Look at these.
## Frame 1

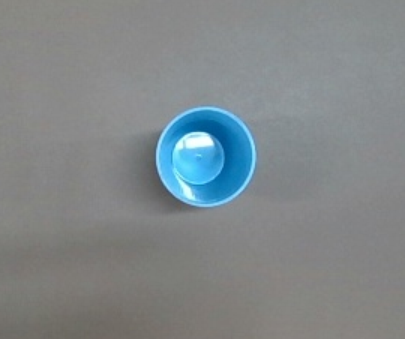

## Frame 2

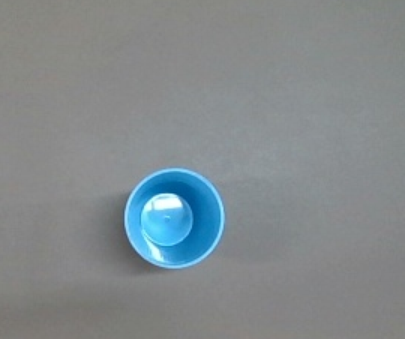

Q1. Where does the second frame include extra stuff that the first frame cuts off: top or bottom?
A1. top

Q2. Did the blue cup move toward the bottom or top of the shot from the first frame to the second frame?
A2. bottom

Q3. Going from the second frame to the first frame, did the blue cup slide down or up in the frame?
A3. up

